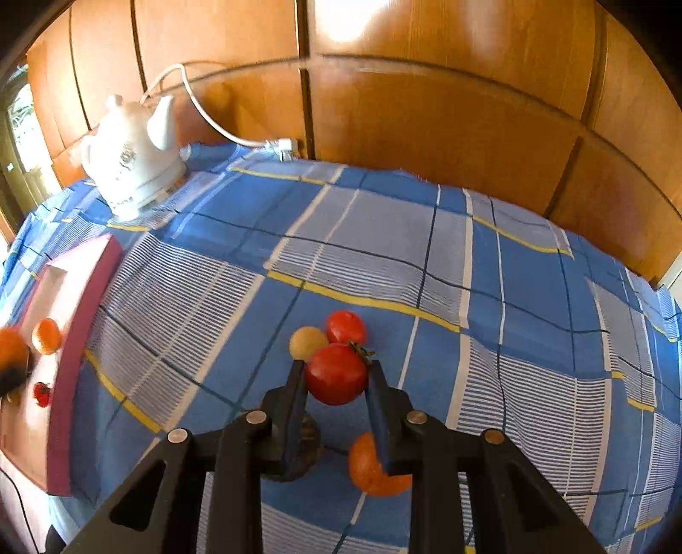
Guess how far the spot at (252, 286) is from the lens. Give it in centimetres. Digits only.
21.1
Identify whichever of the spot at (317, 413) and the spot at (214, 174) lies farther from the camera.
spot at (214, 174)
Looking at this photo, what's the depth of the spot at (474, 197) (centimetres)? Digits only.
28.9
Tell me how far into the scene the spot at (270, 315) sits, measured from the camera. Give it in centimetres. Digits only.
19.5
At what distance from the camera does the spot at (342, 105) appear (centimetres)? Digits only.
28.9
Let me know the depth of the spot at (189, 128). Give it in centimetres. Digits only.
37.4
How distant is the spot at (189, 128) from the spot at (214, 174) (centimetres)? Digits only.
17.8
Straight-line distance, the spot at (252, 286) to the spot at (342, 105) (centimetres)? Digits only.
27.7
